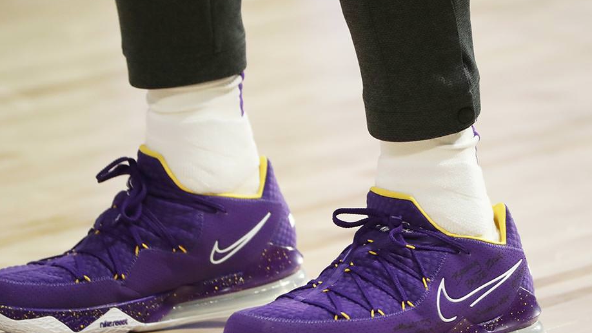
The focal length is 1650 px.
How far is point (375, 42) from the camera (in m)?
1.437
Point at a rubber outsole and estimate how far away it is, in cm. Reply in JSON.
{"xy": [132, 324], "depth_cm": 163.5}
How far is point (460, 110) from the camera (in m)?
1.441
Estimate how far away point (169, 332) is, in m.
1.649
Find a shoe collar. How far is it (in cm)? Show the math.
Position in the image: (422, 217)
Endpoints: (367, 199), (505, 232)
Span in the image = √((505 - 367)² + (232 - 199)²) = 142 px
True span ≈ 12.9 cm
Depth = focal length × true span / span in the image = 1650 × 12.9 / 142 = 149.9 cm
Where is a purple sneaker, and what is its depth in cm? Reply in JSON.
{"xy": [153, 262], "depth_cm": 163.5}
